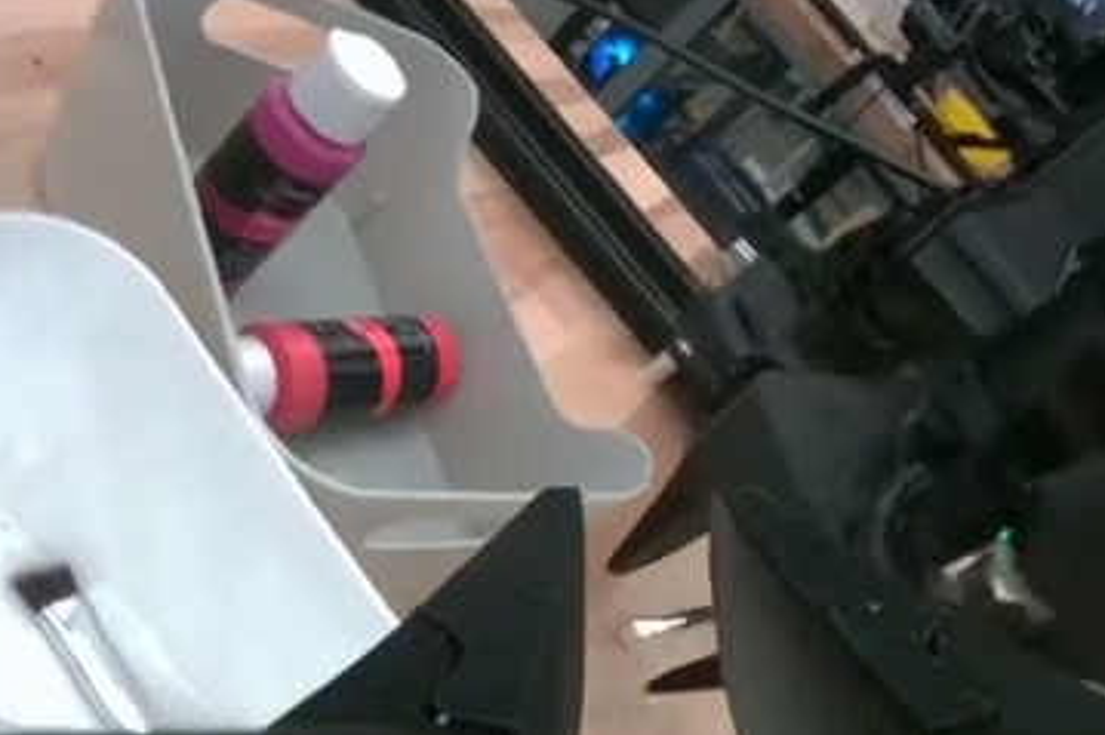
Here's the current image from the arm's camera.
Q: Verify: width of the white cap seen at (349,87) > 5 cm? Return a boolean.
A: false
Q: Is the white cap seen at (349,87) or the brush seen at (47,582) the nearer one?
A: brush
